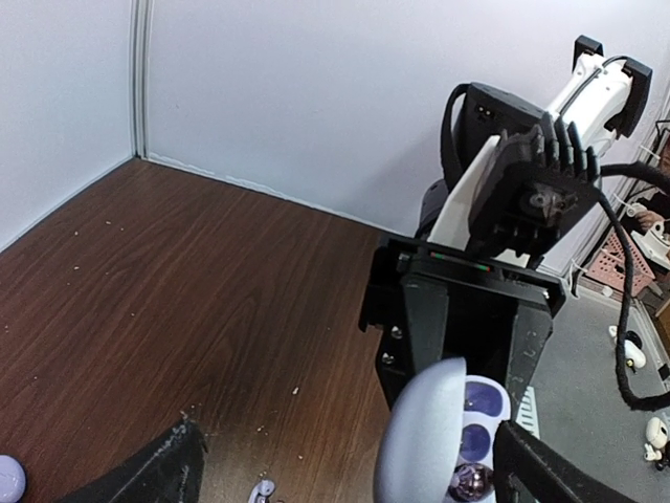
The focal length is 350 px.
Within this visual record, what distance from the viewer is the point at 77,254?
0.427m

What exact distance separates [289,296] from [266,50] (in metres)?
0.441

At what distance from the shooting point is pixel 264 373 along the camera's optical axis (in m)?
0.372

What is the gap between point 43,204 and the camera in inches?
18.56

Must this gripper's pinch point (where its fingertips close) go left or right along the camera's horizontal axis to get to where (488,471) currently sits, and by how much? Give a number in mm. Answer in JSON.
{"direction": "right", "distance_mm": 43}

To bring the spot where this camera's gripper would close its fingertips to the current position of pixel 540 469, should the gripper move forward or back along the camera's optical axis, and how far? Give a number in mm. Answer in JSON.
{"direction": "back", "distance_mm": 29}

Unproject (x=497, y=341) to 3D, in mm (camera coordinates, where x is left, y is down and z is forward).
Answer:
(-75, 38, 158)

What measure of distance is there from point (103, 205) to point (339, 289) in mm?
445

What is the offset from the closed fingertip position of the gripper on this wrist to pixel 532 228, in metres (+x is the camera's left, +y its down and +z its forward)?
(-0.072, -0.066, 0.030)

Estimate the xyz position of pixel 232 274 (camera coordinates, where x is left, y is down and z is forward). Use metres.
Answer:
(0.156, 0.017, 0.478)

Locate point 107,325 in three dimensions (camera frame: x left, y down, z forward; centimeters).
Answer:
(28.8, 7.7, 35.9)

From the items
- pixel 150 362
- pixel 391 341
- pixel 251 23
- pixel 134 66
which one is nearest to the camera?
pixel 391 341

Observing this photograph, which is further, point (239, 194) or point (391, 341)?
point (239, 194)

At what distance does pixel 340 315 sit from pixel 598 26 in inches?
25.02

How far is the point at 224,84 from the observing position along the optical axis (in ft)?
1.980

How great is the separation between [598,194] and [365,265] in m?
0.466

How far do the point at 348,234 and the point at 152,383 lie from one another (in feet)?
1.311

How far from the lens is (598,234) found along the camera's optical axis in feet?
1.934

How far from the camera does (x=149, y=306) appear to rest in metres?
0.398

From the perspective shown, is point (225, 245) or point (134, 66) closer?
point (225, 245)

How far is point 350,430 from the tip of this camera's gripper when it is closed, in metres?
0.278

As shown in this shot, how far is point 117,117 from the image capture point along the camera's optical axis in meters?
0.603

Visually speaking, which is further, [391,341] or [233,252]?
[233,252]

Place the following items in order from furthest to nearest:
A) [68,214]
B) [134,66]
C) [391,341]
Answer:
[134,66] → [68,214] → [391,341]

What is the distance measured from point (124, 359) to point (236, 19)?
0.589m

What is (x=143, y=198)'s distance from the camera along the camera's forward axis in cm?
56.3

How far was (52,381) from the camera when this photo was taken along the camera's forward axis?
28.1 centimetres
